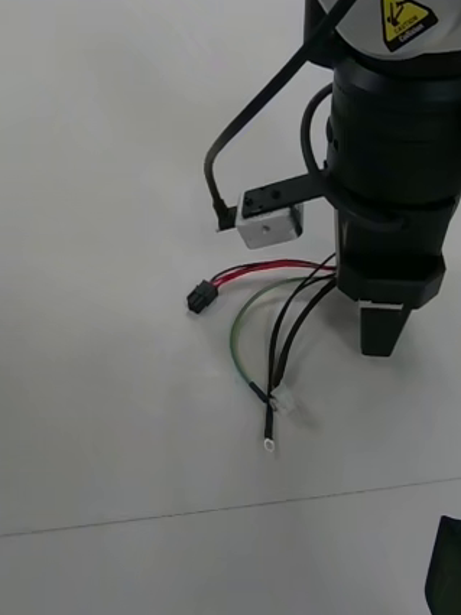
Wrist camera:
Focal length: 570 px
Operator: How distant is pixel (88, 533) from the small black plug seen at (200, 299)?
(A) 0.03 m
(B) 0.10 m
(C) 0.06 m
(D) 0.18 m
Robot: (D) 0.18 m
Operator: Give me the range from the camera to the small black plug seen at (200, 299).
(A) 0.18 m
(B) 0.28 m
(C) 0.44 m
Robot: (C) 0.44 m
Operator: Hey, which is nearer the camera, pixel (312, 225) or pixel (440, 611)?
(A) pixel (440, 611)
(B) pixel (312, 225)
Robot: (A) pixel (440, 611)
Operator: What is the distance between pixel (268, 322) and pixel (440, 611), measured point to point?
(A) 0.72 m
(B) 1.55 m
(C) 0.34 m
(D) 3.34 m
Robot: (C) 0.34 m
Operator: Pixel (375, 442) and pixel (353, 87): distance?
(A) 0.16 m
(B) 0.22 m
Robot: (B) 0.22 m
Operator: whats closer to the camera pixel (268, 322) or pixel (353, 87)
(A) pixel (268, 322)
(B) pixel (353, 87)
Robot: (B) pixel (353, 87)
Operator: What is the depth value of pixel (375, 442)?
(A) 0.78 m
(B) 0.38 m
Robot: (B) 0.38 m
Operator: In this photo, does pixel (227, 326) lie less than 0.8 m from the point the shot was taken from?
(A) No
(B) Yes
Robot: (B) Yes
